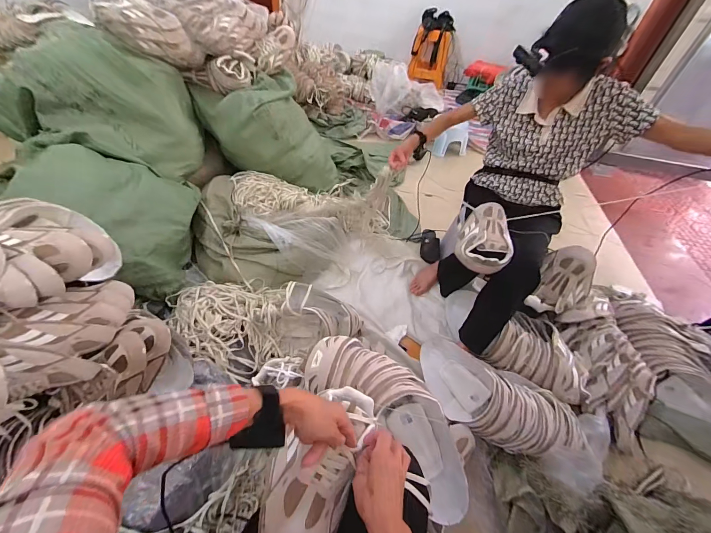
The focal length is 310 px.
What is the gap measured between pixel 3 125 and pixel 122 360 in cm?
107.2

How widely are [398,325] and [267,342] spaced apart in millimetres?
491

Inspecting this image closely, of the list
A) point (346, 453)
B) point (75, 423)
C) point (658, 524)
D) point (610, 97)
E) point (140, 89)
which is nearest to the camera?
point (75, 423)

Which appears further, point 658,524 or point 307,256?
point 307,256

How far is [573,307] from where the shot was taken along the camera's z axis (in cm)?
109.9

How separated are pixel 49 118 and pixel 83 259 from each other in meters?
0.75

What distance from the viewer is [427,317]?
1211 millimetres

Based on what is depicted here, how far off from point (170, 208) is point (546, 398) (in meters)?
1.30

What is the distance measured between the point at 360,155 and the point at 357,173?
0.346ft

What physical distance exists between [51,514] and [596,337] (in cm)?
133.3

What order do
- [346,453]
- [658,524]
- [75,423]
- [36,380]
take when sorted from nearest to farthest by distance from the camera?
[75,423]
[346,453]
[36,380]
[658,524]

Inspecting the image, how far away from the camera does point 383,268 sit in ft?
4.48

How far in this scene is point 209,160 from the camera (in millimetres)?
1421

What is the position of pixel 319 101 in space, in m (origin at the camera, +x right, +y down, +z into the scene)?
(-0.264, -1.198, 2.252)

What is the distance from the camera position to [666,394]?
1078 millimetres

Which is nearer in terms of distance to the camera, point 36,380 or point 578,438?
point 36,380

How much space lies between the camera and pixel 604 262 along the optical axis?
5.292ft

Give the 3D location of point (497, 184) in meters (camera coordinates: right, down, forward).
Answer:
(0.535, -0.309, 1.168)

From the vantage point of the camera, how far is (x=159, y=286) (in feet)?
3.19

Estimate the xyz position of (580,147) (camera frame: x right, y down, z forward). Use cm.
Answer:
(74.2, -39.2, 102.2)

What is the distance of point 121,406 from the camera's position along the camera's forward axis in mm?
290

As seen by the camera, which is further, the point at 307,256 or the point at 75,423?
the point at 307,256

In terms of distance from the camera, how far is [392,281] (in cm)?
128.5
